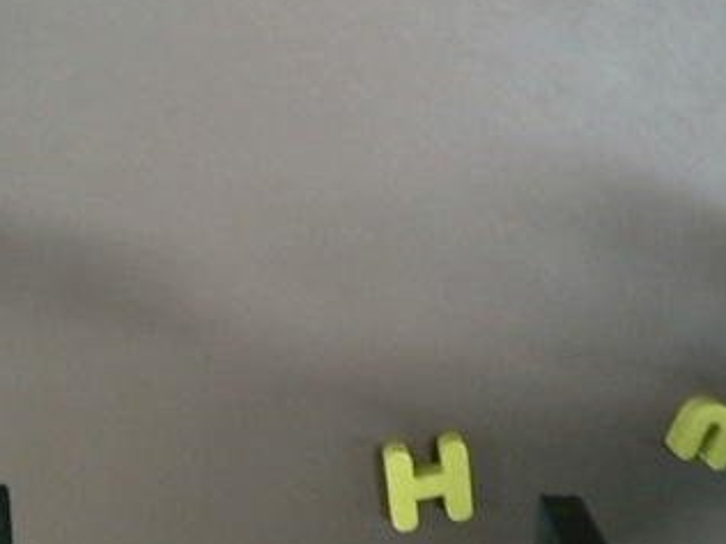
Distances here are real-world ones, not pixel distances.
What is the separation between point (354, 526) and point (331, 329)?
7.8cm

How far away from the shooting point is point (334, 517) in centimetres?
33.2

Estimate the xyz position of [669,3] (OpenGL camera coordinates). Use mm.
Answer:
(103, 91, -297)

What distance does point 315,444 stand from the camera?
32.2cm

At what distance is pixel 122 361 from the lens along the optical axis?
302 mm

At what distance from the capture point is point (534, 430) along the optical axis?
336 mm

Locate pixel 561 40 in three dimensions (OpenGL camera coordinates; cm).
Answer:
(6.6, 7.8, -29.4)

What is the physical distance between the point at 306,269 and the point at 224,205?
0.117ft

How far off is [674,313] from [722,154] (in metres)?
0.060

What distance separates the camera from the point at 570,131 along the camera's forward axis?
30.4cm

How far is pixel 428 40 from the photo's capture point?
28.7cm

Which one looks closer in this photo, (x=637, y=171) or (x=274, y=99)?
(x=274, y=99)

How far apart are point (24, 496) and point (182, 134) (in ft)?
0.453

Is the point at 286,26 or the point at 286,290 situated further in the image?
the point at 286,290

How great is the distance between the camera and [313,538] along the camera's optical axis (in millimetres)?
333

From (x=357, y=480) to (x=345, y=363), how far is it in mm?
46

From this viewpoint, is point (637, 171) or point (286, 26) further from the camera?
point (637, 171)

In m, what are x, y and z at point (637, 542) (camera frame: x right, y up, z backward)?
(0.106, -0.104, -0.357)

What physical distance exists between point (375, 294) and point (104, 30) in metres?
0.125

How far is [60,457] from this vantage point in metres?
0.308

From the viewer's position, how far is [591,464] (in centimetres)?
34.4
